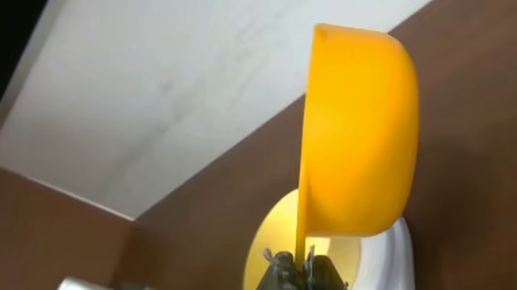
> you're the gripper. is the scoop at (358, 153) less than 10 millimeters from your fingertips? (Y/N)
N.
